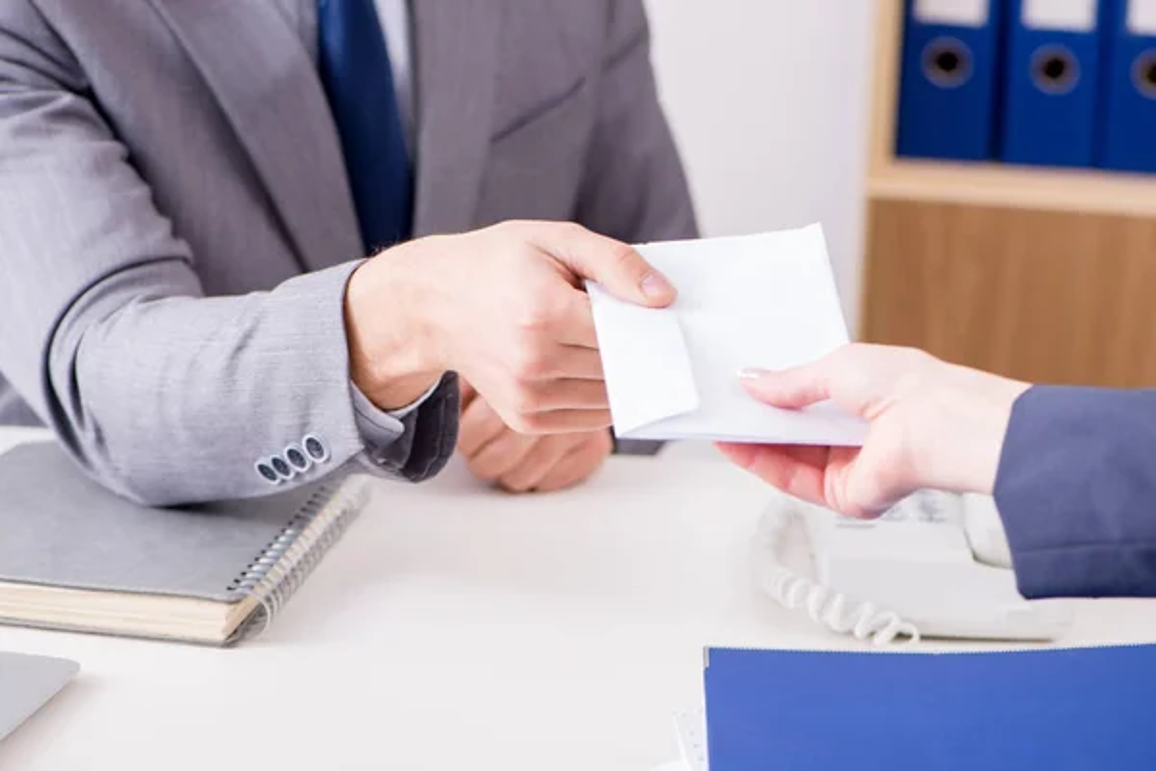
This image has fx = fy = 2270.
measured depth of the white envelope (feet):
4.5
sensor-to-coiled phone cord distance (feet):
4.8
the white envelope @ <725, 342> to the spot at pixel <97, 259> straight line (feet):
1.6
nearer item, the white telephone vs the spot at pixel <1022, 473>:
spot at pixel <1022, 473>
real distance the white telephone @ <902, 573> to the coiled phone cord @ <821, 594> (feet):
0.2
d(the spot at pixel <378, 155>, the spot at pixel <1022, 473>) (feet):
2.4
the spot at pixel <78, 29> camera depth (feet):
5.5
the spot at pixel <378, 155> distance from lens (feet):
6.0
